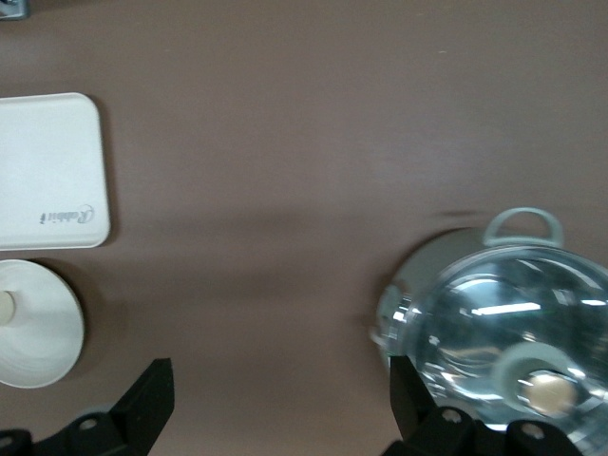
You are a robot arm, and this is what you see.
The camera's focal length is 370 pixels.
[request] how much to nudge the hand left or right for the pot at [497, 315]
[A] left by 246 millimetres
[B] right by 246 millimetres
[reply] [B]
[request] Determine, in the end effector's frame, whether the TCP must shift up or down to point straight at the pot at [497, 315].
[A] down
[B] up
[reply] [A]
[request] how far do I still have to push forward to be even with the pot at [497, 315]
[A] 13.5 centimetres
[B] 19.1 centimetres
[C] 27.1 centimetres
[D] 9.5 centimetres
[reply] [C]
